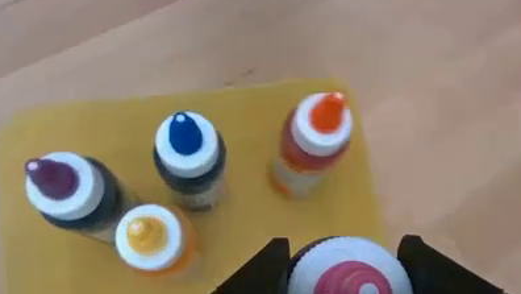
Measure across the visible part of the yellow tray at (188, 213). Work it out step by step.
Actual span ~ 24.0 cm
Opposite edges: (0, 232), (373, 195)
Span in the image = sqrt((373 - 0)**2 + (232 - 195)**2) = 375 px
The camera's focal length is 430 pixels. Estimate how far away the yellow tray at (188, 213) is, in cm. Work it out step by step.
Depth = focal length * actual span / span in the image = 430 * 24.0 / 375 = 27.5 cm
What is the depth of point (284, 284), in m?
0.082
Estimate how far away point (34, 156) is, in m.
0.272
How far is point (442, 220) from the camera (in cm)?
30.6
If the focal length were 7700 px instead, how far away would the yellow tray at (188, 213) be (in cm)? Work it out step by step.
Depth = focal length * actual span / span in the image = 7700 * 24.0 / 375 = 492.8 cm
